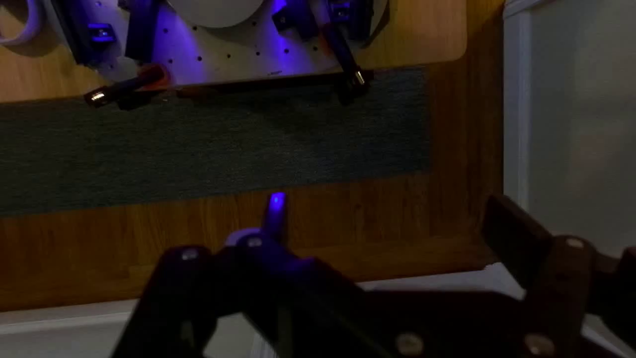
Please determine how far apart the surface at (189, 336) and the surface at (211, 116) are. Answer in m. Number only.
1.315
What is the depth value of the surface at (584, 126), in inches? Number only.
40.2
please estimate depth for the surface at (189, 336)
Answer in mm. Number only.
87
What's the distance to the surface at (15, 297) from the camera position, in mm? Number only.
1416
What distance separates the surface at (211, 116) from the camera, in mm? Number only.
1321
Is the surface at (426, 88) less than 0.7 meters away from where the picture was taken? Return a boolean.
False
